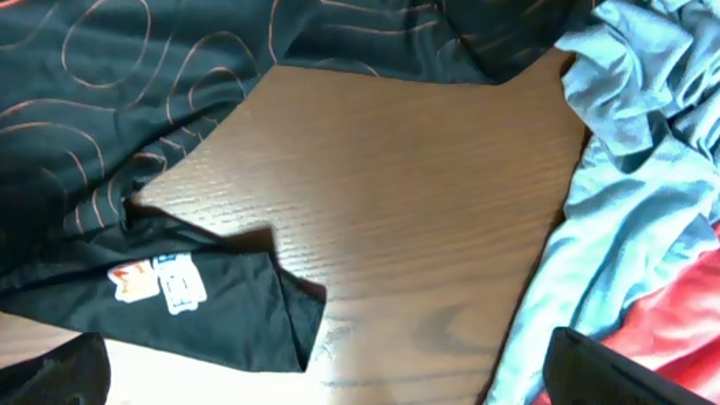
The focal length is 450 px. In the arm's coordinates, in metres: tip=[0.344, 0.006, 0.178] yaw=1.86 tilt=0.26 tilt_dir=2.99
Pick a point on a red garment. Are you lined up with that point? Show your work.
Red garment: pixel (711, 330)
Spot straight below the gripper: (290, 201)
Error right in the picture: about 0.285 m
Error up in the picture: about -0.089 m
Picture right, in the arm's axes = (cos(yaw), sin(yaw)) = (cos(1.86), sin(1.86)) = (-0.285, 0.958)
Picture up, in the arm's axes = (-sin(yaw), cos(yaw)) = (-0.958, -0.285)
Move = error right * picture right + error up * picture up = 0.285 * (-0.285, 0.958) + (-0.089) * (-0.958, -0.285) = (0.004, 0.298) m
New position = tip + move = (0.344, 0.006) + (0.004, 0.298) = (0.348, 0.304) m
Length of the move = sqrt(0.004^2 + 0.298^2) = 0.298 m
Lined up (within 0.02 m)? 0.298 >= 0.02, so no
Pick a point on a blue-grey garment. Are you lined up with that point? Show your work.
Blue-grey garment: pixel (630, 151)
Spot straight below the gripper: (290, 201)
Error right in the picture: about 0.202 m
Error up in the picture: about 0.034 m
Picture right, in the arm's axes = (cos(yaw), sin(yaw)) = (cos(1.86), sin(1.86)) = (-0.285, 0.958)
Picture up, in the arm's axes = (-sin(yaw), cos(yaw)) = (-0.958, -0.285)
Move = error right * picture right + error up * picture up = 0.202 * (-0.285, 0.958) + 0.034 * (-0.958, -0.285) = (-0.090, 0.184) m
New position = tip + move = (0.344, 0.006) + (-0.090, 0.184) = (0.254, 0.190) m
Length of the move = sqrt((-0.090)^2 + 0.184^2) = 0.205 m
Lined up (within 0.02 m)? 0.205 >= 0.02, so no
